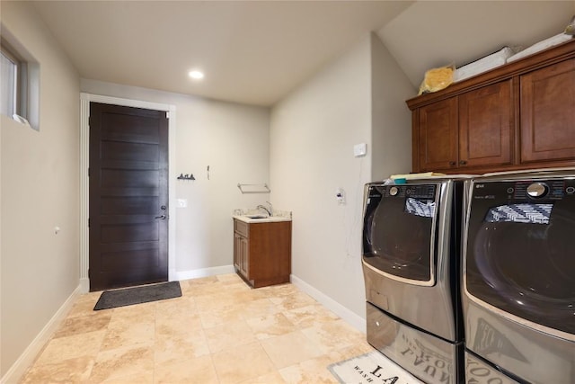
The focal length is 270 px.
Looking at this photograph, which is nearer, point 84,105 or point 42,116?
point 42,116

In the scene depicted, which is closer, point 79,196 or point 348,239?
point 348,239

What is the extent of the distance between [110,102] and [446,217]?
380cm

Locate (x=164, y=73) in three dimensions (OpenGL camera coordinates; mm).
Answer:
(-1386, 1340, -3080)

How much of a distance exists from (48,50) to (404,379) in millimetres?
3701

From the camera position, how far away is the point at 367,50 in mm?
2344

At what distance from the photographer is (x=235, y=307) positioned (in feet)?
9.45

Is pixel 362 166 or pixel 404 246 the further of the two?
pixel 362 166

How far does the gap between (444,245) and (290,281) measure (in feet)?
7.96

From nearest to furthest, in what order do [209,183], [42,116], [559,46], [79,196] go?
[559,46], [42,116], [79,196], [209,183]

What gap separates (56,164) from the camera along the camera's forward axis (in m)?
2.50

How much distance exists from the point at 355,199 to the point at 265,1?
5.60 ft

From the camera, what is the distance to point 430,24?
6.84 ft

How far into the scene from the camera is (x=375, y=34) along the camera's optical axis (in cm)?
234

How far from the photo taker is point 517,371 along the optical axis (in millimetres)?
1240

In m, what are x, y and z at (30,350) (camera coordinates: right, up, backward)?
(-1.80, -1.11, -1.92)

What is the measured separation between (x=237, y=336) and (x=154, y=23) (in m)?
2.66

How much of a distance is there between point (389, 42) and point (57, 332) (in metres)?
3.80

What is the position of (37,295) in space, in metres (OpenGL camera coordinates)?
(-1.89, -0.78, -2.06)

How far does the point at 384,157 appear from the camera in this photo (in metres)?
2.33

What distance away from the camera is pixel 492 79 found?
189cm

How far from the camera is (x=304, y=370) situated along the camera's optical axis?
1.87 m

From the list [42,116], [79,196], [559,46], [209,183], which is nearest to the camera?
[559,46]
